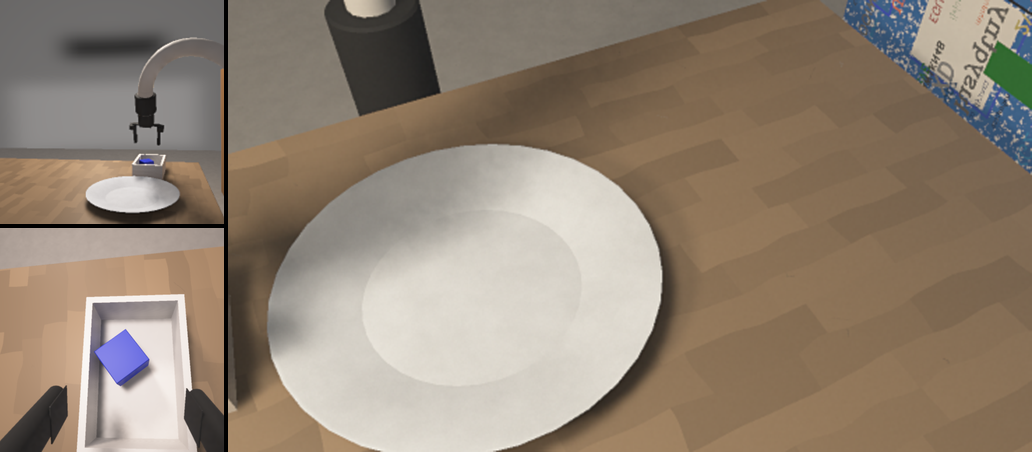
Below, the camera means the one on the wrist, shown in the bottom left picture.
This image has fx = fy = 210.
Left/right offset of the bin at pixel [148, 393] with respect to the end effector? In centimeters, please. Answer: 2.4 centimeters to the right
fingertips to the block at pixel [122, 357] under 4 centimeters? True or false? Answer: False
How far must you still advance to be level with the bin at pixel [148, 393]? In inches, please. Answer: 4.2 inches
